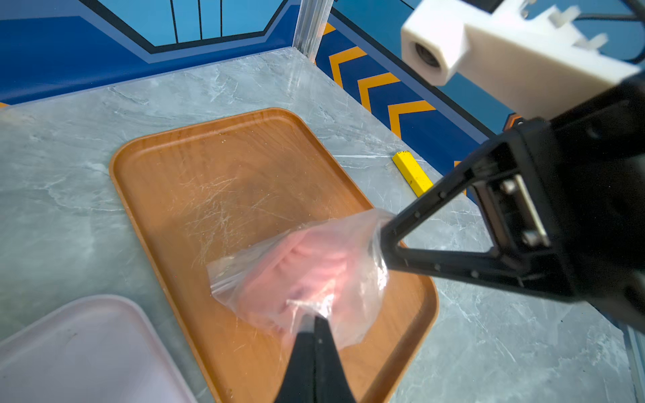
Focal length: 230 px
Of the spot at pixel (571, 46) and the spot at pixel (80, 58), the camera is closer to the spot at pixel (571, 46).
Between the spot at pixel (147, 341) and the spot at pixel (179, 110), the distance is 233 mm.
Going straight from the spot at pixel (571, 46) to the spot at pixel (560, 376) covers 352 mm.
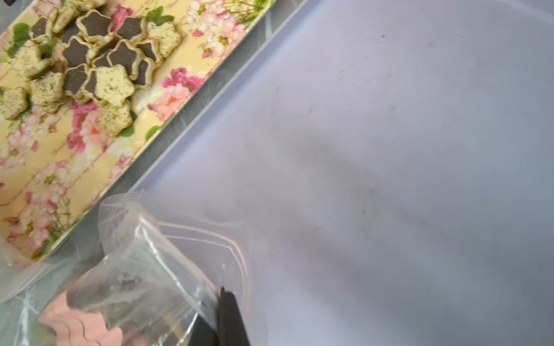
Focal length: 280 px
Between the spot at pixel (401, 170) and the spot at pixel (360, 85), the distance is 58 mm.
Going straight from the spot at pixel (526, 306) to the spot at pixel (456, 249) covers 35 mm.
